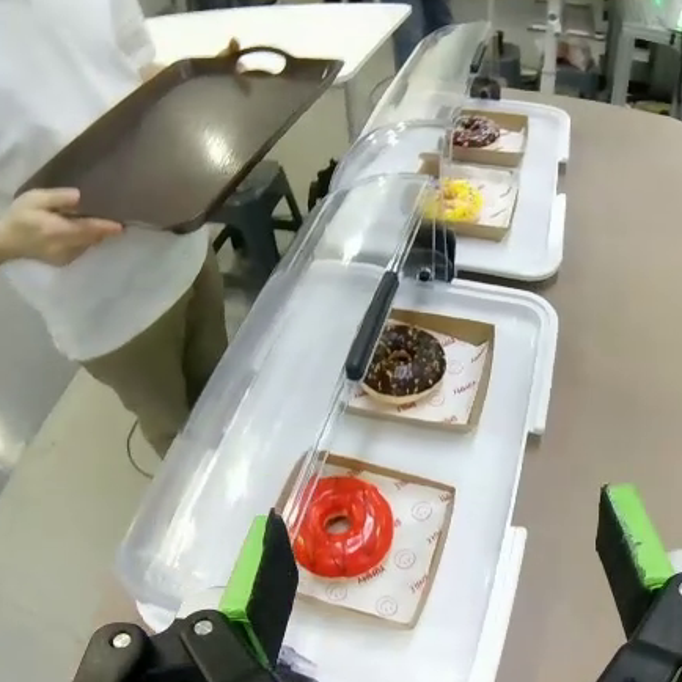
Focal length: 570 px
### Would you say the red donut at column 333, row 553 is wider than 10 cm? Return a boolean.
false

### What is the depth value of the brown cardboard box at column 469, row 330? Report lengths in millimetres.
617 mm

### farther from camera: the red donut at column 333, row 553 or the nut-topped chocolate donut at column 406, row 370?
the nut-topped chocolate donut

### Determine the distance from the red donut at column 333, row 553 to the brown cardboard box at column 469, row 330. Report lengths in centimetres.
28.8 cm

